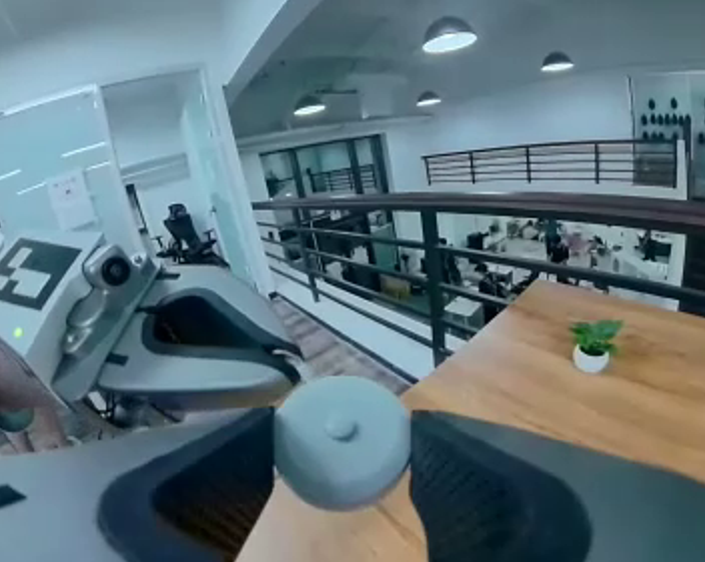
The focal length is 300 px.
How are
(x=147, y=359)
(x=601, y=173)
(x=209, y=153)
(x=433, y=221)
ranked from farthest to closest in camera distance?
(x=601, y=173)
(x=209, y=153)
(x=433, y=221)
(x=147, y=359)

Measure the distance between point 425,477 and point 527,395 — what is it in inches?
19.39

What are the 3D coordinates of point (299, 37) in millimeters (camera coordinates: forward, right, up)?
(3751, -804, 3714)

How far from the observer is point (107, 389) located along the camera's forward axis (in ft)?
0.42

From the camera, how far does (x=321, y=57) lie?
180.09 inches

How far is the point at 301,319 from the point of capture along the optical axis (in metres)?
2.55

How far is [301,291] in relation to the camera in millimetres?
2842

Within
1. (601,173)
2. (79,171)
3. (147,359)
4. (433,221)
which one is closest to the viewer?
(147,359)

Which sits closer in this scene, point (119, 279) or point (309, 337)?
point (119, 279)

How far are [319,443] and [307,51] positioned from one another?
5743 millimetres

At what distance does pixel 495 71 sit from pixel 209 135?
214.88 inches

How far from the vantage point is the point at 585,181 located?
487.4 cm

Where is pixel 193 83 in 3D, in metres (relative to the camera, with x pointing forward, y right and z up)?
(2.277, -1.485, 1.830)

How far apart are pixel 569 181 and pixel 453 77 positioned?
3.19 meters

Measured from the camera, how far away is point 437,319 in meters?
1.39

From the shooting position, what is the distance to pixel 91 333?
131 mm

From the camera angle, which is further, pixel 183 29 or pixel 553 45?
pixel 553 45

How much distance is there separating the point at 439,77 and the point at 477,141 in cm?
164.6

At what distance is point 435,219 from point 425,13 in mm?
4516

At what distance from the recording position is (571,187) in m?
5.13

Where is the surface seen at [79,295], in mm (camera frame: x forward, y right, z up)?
(132, -150, -10)

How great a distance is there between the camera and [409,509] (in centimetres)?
34.6

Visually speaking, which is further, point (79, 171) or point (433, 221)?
point (79, 171)
